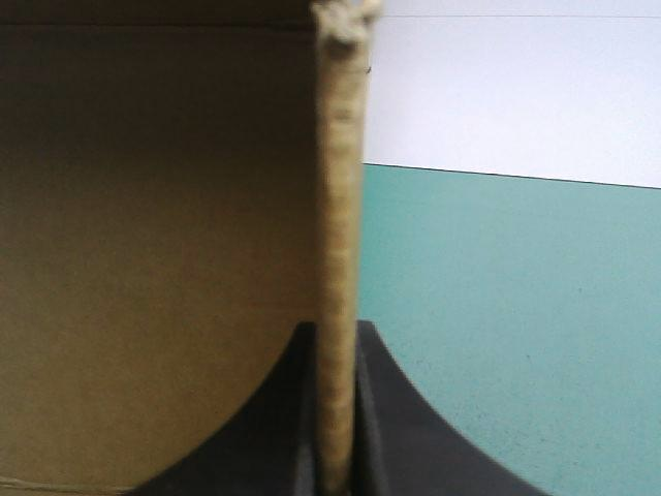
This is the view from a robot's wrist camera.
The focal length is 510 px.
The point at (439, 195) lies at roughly 23 inches from the camera.
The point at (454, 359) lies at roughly 18 inches from the camera.
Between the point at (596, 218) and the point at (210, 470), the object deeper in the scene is the point at (596, 218).
